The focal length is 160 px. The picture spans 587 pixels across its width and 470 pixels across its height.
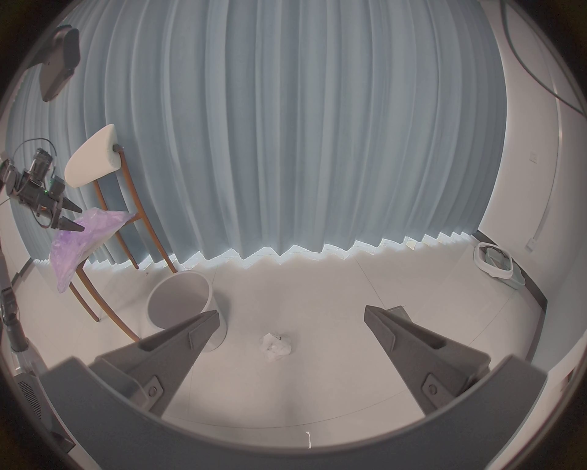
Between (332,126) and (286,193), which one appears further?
(286,193)

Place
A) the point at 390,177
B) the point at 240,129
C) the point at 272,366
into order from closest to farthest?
the point at 272,366
the point at 240,129
the point at 390,177

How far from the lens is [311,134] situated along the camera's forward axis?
1.857ft

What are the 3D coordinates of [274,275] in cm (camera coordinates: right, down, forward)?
(-8.9, 19.2, 74.8)

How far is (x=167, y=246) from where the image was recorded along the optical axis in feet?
2.373

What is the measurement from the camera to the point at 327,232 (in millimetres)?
824

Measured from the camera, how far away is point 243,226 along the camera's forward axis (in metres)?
0.729

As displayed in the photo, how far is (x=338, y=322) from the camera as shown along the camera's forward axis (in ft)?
1.780

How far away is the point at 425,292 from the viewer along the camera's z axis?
22.96 inches

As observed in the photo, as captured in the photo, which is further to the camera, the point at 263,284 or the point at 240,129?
the point at 263,284

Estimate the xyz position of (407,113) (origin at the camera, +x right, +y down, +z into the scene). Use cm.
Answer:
(49.5, -52.3, 48.2)

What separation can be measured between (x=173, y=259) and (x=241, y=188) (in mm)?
648

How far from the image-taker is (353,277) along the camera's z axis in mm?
713

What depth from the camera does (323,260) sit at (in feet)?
2.669

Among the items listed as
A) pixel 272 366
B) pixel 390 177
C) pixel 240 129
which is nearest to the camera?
pixel 272 366

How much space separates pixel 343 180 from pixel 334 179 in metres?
0.043

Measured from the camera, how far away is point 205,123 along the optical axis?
19.80 inches

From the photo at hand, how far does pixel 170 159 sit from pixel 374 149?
88.9cm

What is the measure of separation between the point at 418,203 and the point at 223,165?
972 millimetres

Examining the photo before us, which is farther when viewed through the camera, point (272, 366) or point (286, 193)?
point (286, 193)

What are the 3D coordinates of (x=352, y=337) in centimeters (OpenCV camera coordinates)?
(21.3, 36.7, 48.6)

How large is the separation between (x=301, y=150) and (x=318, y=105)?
19.3cm

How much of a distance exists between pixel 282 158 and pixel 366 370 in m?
0.807
